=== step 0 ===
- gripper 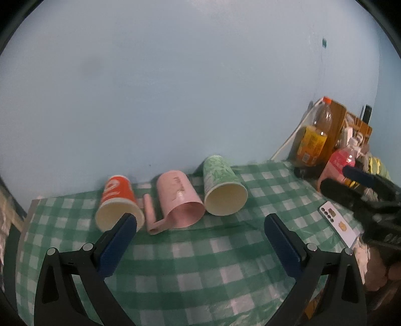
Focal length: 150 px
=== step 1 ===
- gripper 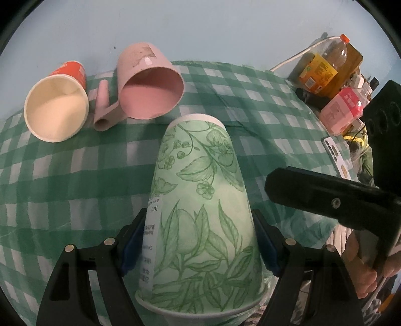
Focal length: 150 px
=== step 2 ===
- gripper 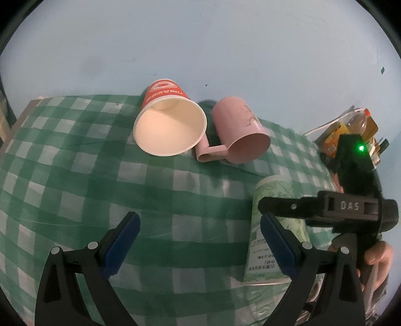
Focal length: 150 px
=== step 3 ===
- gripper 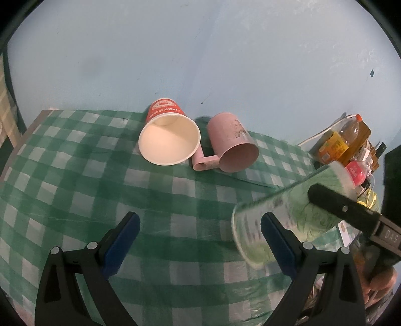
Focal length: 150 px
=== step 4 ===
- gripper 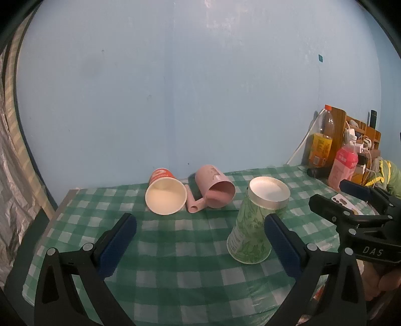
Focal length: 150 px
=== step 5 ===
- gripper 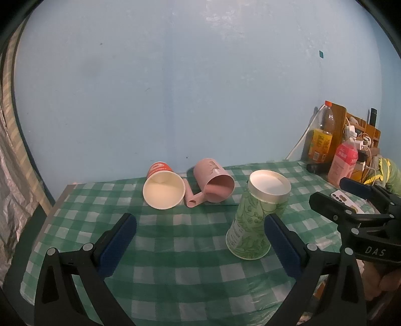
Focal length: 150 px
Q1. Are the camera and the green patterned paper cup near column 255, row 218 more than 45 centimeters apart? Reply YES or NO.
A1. NO

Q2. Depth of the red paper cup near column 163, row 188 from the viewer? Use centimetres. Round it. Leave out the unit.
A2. 37

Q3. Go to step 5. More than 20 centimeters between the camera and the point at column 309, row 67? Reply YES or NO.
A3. YES

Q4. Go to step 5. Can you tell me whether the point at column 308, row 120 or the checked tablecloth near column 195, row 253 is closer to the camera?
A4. checked tablecloth near column 195, row 253

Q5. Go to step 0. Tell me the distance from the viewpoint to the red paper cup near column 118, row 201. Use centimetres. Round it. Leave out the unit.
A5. 22

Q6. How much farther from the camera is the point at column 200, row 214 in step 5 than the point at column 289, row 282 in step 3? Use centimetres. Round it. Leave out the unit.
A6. 14

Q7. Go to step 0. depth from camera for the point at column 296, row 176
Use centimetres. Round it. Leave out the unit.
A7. 43

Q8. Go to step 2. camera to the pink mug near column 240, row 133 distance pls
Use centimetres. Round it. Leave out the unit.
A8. 20

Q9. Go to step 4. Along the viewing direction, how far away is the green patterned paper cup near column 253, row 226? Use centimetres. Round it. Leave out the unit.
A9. 19

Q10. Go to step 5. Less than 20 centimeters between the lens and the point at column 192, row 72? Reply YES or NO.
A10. NO

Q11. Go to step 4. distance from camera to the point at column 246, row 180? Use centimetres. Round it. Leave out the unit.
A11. 46

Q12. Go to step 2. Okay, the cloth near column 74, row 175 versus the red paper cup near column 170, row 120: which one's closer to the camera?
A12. cloth

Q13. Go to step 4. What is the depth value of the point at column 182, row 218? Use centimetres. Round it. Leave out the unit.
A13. 32

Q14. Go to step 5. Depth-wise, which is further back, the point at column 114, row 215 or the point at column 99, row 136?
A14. point at column 99, row 136

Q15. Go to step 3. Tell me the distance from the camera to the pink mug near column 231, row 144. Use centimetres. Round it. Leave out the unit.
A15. 23

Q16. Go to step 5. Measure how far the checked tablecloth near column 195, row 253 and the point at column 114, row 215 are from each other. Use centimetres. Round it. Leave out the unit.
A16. 19

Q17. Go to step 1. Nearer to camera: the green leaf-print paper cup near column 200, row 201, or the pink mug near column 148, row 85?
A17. green leaf-print paper cup

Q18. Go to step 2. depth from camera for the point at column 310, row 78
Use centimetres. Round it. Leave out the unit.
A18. 25

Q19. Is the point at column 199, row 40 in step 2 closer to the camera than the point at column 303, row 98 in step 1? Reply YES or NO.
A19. YES

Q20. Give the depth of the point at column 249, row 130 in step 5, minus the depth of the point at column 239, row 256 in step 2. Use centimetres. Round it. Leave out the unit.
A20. 27

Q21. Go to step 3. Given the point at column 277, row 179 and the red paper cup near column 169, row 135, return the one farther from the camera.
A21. point at column 277, row 179

